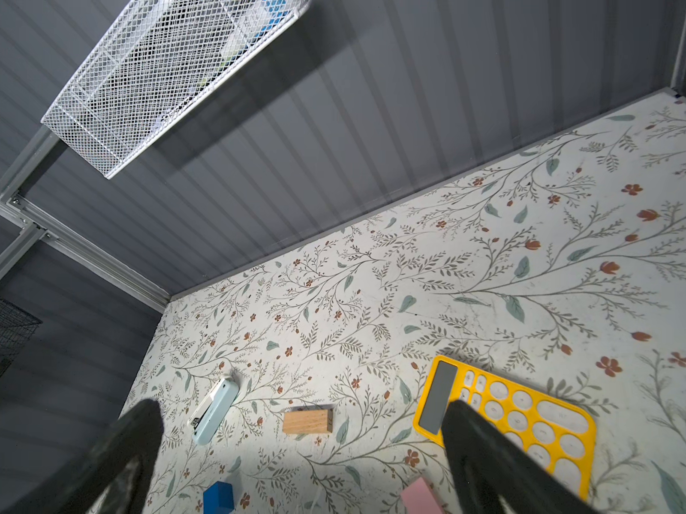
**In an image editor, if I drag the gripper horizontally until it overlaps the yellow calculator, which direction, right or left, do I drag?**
Right.

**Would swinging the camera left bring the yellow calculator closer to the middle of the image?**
No.

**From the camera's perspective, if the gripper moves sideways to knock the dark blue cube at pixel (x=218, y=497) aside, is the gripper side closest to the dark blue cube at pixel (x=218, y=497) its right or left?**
Left.

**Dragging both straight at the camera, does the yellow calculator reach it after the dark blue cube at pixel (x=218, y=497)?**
No.

